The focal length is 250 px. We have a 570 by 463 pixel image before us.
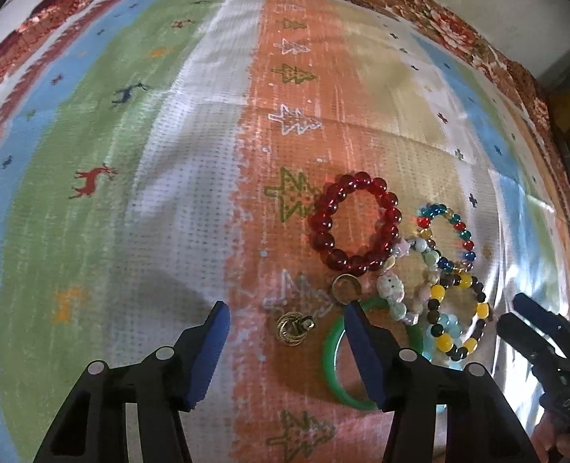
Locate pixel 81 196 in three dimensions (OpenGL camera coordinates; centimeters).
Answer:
(-13.3, 2.5, -12.2)

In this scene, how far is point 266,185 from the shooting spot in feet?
0.515

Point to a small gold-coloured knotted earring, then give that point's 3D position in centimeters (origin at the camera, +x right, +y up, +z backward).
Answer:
(293, 330), at (0.5, -5.5, -13.0)

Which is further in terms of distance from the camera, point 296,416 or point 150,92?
point 150,92

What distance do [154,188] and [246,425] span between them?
0.485 ft

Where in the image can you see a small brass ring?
(346, 289)

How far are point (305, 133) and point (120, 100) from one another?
15.8 cm

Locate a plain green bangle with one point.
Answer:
[329, 357]

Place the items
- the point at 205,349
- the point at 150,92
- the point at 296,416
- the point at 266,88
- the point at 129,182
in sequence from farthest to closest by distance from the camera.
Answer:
the point at 266,88, the point at 150,92, the point at 129,182, the point at 296,416, the point at 205,349

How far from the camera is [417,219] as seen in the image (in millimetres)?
178

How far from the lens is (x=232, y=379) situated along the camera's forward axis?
0.367 feet

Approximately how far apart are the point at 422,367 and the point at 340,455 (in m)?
0.107

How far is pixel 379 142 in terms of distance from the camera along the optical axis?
0.196m

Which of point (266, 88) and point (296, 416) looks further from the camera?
point (266, 88)

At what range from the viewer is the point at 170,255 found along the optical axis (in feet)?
0.414

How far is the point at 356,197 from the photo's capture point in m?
0.170

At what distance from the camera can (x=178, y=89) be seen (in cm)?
16.9

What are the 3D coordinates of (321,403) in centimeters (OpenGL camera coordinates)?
(2.1, -9.9, -11.8)

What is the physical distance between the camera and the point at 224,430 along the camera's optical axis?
99 mm

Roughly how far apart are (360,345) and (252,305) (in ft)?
0.213
